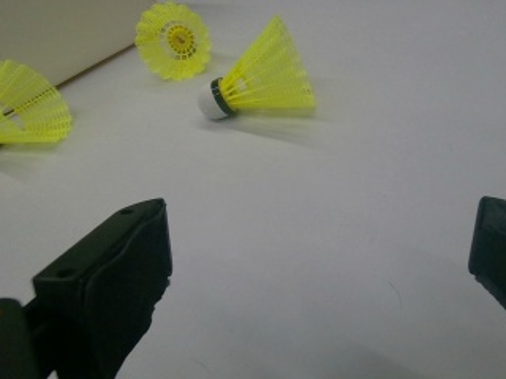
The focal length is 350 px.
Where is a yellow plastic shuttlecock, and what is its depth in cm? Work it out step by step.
Pixel: (266, 82)
Opposite edges: (200, 102), (300, 59)
Apparent size = sqrt((300 - 200)^2 + (102 - 59)^2) = 109 px
Actual size: about 7.7 cm
Distance from the camera = focal length * actual size / apparent size = 350 * 7.7 / 109 = 24.7 cm
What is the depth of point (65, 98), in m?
0.328
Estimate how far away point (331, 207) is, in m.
0.180
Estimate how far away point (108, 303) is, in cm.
6.5
